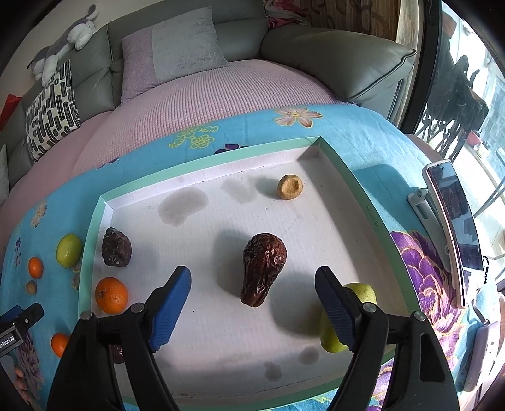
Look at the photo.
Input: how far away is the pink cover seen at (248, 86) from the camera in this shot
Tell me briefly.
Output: Looks like 37.0 centimetres.
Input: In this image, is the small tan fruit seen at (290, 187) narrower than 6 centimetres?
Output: Yep.
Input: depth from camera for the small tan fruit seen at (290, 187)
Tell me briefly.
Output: Close to 18.3 centimetres.
